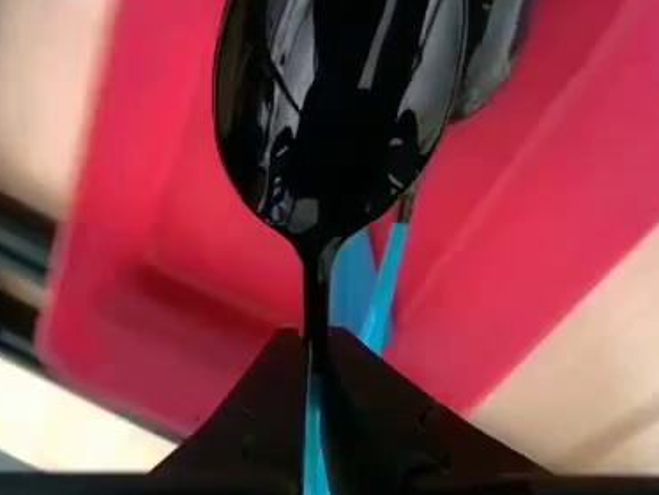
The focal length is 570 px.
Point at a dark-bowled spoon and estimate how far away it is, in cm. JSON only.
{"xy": [340, 43], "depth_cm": 7.6}
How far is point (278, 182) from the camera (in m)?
0.09
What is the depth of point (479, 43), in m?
0.15
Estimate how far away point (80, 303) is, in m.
0.19
